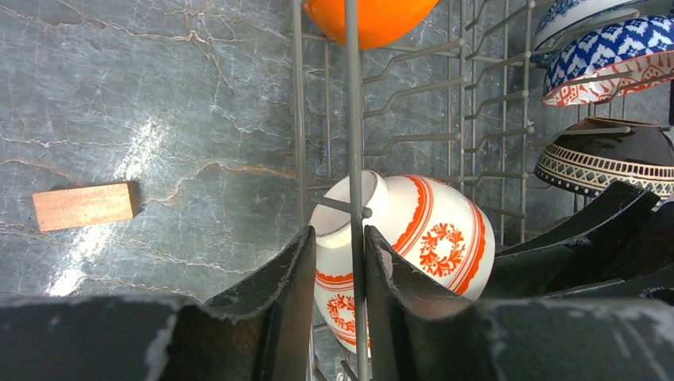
| fingers to the orange bowl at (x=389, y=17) forward along the gripper's pointing direction (inches) | 4.7 |
| lateral move to align with the orange bowl (inches) | right by 1.2 |
